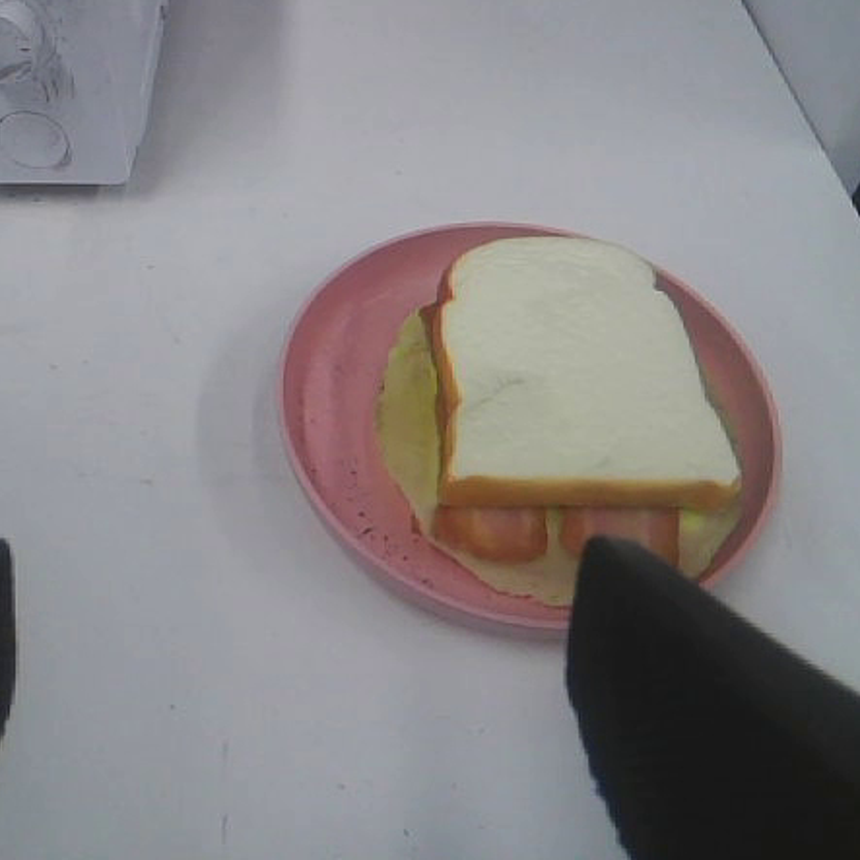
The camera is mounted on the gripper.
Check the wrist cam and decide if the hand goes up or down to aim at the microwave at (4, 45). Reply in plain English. Up in the wrist-cam view.
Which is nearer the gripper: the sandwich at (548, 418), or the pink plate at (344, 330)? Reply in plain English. Looks like the sandwich.
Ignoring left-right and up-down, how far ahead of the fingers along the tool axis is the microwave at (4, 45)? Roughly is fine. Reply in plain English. 359 mm forward.
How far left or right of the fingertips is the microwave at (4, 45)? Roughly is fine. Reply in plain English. Close to 122 mm to the left.
